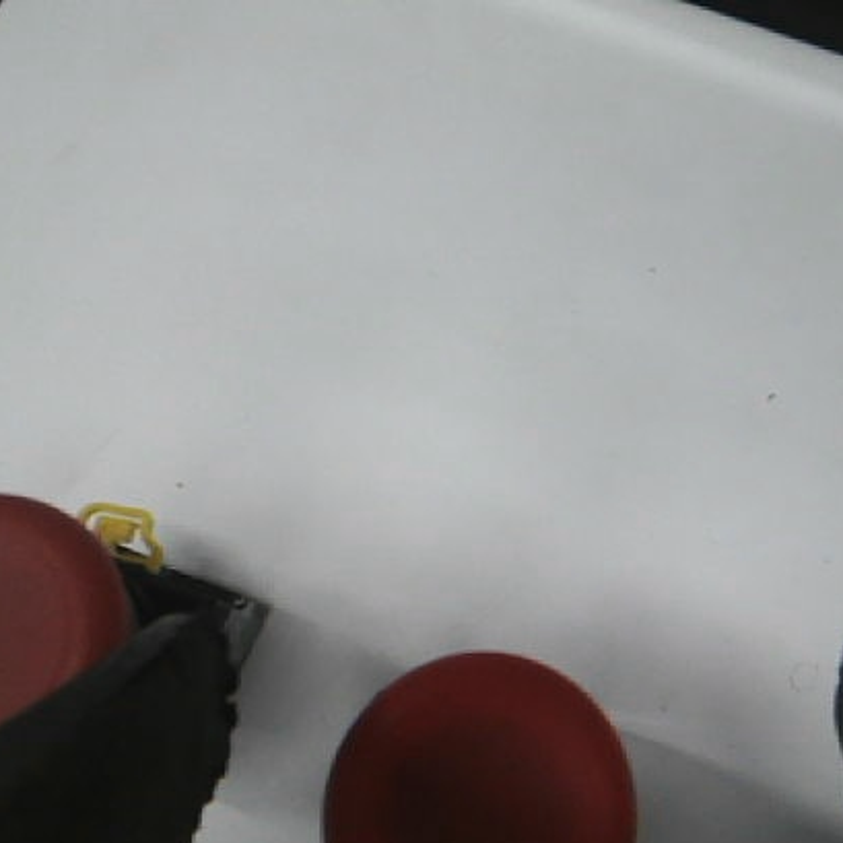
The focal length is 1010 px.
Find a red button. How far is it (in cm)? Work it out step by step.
Position in the image: (481, 788)
Opposite edges: (324, 819), (633, 819)
Size in the image = 633 − 324 = 309 px
Real size ≈ 3.8 cm
Depth = focal length × real size / size in the image = 1010 × 3.8 / 309 = 12.4 cm
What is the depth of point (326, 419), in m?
0.21
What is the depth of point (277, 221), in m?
0.22
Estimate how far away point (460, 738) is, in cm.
12.5
